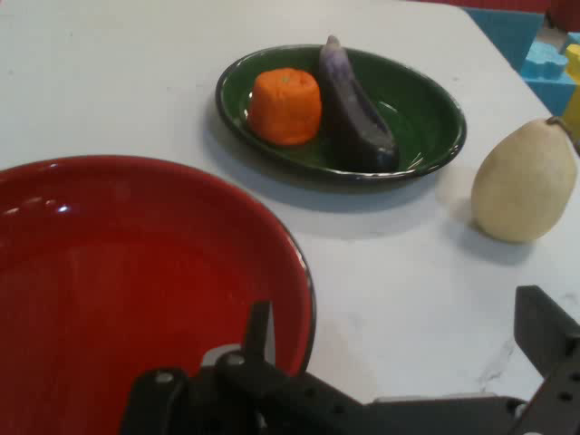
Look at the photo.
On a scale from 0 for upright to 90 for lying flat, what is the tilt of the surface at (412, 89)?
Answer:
38°
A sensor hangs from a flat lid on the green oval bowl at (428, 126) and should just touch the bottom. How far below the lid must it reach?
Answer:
3 cm
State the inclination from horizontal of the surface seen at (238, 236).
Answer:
49°
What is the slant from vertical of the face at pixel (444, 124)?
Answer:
35°
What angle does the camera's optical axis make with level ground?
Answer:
42°
